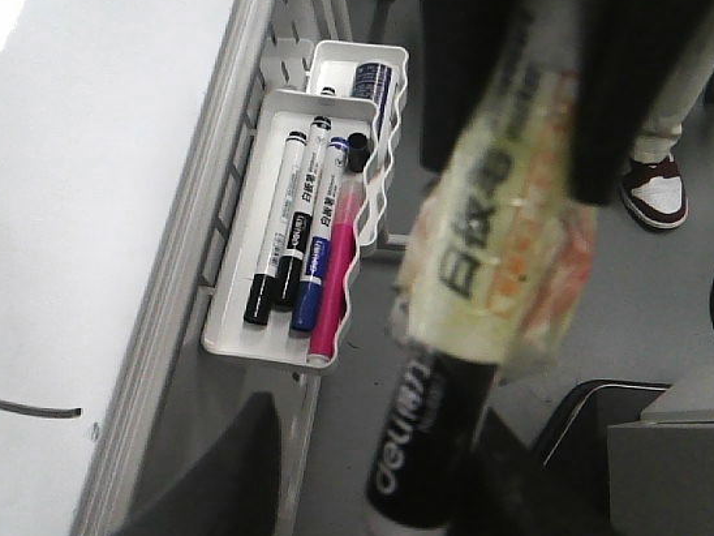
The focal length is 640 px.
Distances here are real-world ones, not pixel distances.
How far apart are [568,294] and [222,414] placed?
38.3cm

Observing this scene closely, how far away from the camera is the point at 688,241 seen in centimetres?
113.3

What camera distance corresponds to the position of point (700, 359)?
1.06 metres

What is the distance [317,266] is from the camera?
0.42 meters

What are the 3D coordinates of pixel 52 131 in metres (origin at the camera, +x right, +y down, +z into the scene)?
(-0.112, -0.050, 0.239)

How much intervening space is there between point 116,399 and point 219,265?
18.5cm

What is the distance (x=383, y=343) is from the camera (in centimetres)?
112.6

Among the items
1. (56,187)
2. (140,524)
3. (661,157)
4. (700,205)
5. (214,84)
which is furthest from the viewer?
(700,205)

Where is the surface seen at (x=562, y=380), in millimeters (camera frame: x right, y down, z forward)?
(340, 186, 1069)

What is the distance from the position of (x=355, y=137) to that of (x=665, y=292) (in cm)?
84.8

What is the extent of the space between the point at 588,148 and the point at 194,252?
210 mm

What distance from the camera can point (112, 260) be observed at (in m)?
0.25

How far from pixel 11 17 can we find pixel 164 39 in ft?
0.20

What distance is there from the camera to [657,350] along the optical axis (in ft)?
3.51

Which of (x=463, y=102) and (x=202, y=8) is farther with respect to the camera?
(x=202, y=8)

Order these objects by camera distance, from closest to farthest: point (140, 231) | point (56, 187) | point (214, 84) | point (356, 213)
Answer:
1. point (56, 187)
2. point (140, 231)
3. point (214, 84)
4. point (356, 213)

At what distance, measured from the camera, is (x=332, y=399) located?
1096 millimetres

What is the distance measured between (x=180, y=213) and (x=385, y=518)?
196 millimetres

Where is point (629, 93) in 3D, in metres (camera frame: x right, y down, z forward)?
(0.033, -0.021, 0.077)

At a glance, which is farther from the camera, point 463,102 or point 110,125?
point 110,125

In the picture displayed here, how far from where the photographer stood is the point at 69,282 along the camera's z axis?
9.30 inches

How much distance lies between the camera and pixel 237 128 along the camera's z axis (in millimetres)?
293

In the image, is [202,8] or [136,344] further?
[202,8]
